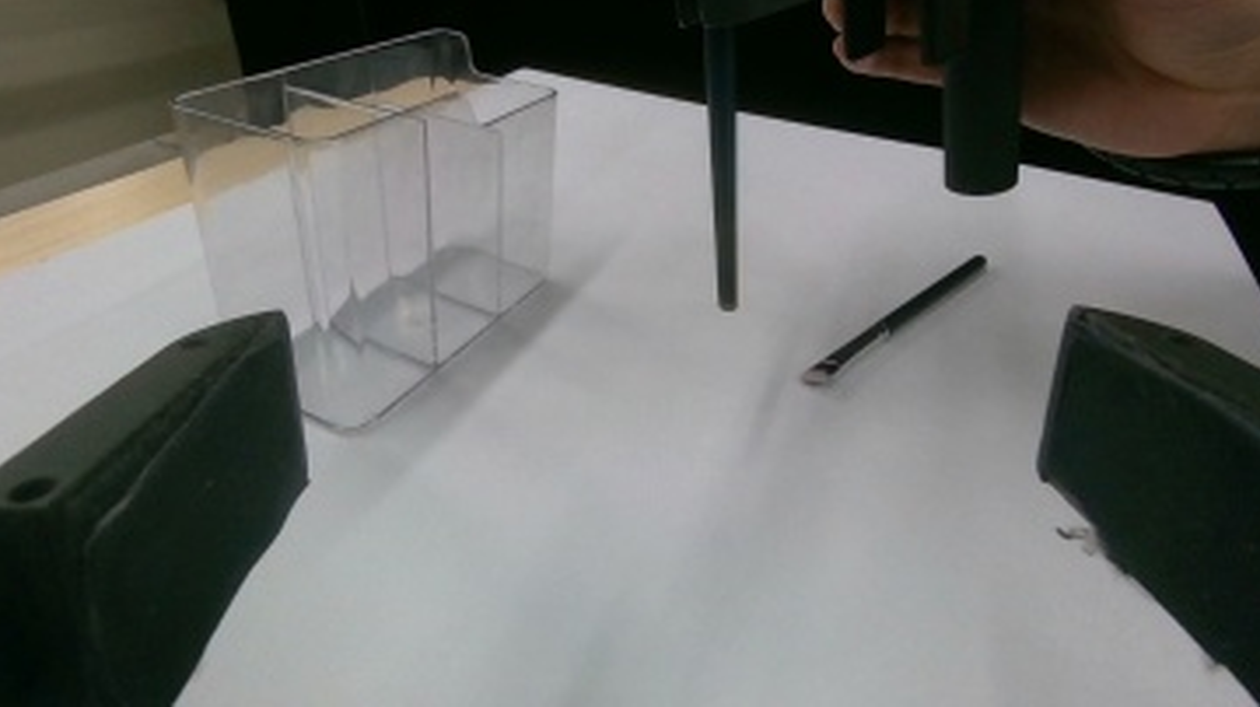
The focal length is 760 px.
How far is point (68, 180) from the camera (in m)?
1.418
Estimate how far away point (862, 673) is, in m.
0.186
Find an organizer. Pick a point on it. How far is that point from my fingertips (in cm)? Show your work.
Where the fingertips would meet: pixel (661, 338), depth ~ 11.4 cm
Organizer: pixel (369, 155), depth ~ 21.1 cm
Forward = object depth - fingertip depth = 21.1 - 11.4 = 9.7 cm
Right of the fingertips ~ -7.3 cm
Down from the fingertips ~ -4.4 cm
Total distance = sqrt(forward**2 + right**2 + down**2) = sqrt(9.7**2 + (-7.3)**2 + (-4.4)**2) = 12.9 cm
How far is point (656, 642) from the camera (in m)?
0.190
